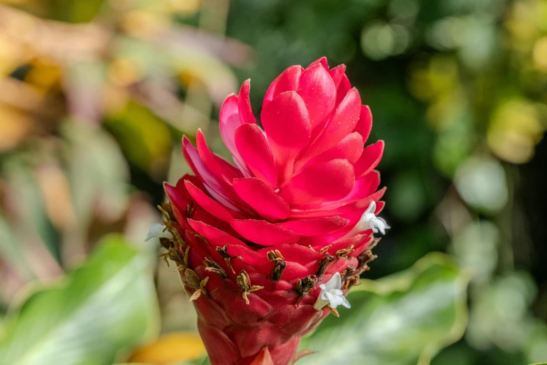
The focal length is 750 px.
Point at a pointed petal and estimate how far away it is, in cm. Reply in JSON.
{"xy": [339, 209], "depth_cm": 24.6}
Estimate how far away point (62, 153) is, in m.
0.634
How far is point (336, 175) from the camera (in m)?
0.232
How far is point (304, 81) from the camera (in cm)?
24.4
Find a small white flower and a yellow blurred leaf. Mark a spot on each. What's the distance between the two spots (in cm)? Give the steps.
Small white flower: at (367, 224), depth ≈ 24.0 cm
Yellow blurred leaf: at (170, 349), depth ≈ 45.8 cm
Difference across the image ≈ 12.8 cm
Depth difference = 45.8 - 24.0 = 21.8 cm
Total distance = √(difference across the image² + depth difference²) = √(12.8² + 21.8²) = 25.3 cm
